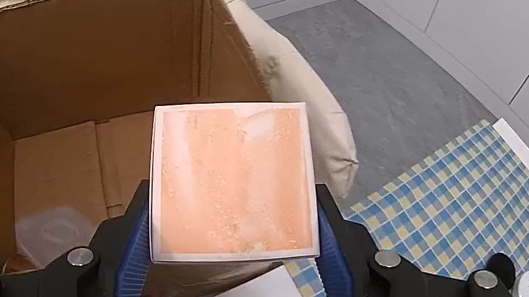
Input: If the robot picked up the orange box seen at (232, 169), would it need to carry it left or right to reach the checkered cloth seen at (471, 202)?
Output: Right.
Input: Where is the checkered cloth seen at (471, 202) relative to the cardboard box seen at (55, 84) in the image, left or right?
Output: Right.
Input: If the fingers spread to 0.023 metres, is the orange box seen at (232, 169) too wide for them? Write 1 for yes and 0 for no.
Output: 1
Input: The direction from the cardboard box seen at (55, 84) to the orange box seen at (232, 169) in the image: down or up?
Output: Down.
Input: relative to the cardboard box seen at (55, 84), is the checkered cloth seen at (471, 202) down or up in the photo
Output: Down.
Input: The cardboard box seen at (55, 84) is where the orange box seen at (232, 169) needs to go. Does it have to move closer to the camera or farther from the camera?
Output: Farther.
